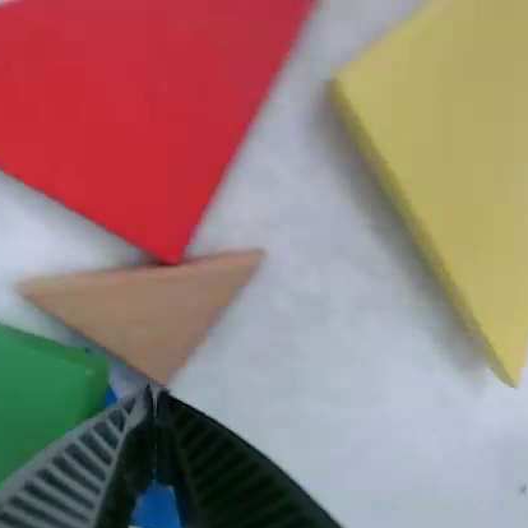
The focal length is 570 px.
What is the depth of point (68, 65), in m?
0.105
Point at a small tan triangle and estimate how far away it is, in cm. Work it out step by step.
Pixel: (142, 310)
Edge pixels: (139, 267), (155, 382)
Size in the image = √((155 - 139)² + (382 - 267)²) = 116 px
Physical size ≈ 2.4 cm
Distance from the camera = focal length × physical size / size in the image = 570 × 2.4 / 116 = 11.8 cm
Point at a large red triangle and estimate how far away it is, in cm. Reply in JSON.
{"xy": [98, 115], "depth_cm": 10.7}
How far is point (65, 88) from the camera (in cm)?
10.6
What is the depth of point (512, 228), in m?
0.111
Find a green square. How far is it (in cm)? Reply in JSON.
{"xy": [0, 398], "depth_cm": 11.9}
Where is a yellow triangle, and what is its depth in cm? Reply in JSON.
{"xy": [475, 166], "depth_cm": 10.7}
